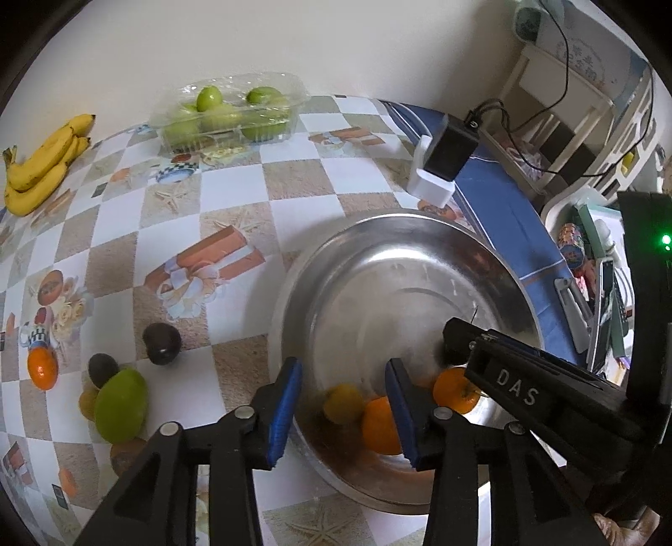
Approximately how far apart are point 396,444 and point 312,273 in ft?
0.41

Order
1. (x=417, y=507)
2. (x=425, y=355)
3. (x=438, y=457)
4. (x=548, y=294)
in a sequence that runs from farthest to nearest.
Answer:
1. (x=548, y=294)
2. (x=425, y=355)
3. (x=417, y=507)
4. (x=438, y=457)

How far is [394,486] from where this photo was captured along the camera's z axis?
13.1 cm

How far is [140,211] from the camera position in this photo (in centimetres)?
19.2

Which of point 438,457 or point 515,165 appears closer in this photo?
point 438,457

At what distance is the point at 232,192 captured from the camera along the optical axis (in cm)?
22.1

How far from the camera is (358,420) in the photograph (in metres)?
0.16

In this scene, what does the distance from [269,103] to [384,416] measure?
1.107 ft

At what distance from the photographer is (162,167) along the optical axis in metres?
0.22

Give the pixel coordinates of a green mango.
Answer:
(121, 405)

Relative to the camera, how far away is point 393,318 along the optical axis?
0.20m

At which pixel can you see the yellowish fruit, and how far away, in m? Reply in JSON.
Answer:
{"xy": [342, 403], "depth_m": 0.150}

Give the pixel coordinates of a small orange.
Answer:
(42, 369)

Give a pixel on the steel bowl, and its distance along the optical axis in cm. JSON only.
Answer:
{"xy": [495, 261], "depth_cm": 21.5}

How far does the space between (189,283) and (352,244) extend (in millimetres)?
133

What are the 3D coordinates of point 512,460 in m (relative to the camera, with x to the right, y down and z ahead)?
(0.050, 0.048, 0.051)

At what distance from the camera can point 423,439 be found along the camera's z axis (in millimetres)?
69

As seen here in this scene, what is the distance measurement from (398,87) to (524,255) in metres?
0.38

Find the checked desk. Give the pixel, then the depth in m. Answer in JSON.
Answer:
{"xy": [235, 188], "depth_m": 0.224}

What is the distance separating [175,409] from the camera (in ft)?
0.46

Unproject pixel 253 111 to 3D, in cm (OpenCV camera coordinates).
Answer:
(-9.1, -19.4, 20.9)

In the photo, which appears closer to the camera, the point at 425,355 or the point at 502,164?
the point at 425,355
